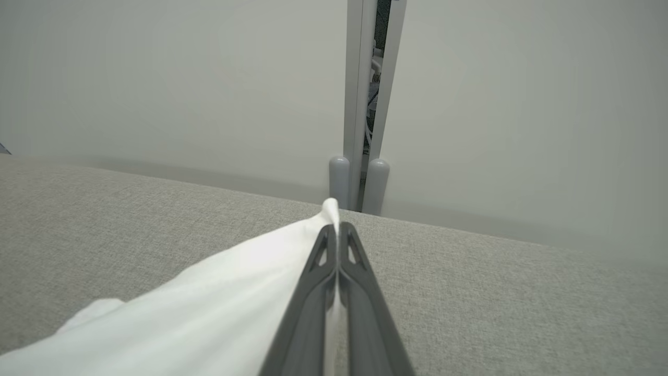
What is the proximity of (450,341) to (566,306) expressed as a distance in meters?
0.089

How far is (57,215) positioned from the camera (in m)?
0.210

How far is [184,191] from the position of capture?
0.240 metres

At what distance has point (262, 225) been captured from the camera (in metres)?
0.207

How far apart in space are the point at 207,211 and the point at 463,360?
8.20 inches

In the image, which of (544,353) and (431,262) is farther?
(431,262)

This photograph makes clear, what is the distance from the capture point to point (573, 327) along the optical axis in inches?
5.86

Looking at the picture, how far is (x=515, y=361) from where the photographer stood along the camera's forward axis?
5.18 inches

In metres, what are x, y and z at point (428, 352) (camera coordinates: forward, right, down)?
(0.135, 0.051, 0.077)

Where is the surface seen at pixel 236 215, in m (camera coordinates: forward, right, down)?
(0.214, -0.080, 0.007)

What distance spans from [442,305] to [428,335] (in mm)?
22

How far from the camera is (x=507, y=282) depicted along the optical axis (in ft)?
0.563

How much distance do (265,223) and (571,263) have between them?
0.238 metres

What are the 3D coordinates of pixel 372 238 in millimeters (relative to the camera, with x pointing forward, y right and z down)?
(201, 31, 25)

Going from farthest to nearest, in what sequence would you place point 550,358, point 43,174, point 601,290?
point 43,174
point 601,290
point 550,358

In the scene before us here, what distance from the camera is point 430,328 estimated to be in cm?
14.5

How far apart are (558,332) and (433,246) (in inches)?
3.45

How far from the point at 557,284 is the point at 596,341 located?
0.040 m

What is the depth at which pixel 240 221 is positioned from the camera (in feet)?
0.684

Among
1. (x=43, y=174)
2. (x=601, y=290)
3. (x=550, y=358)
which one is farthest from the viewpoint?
(x=43, y=174)

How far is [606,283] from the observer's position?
0.568 feet

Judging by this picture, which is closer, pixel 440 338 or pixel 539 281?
pixel 440 338

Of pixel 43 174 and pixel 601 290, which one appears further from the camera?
pixel 43 174
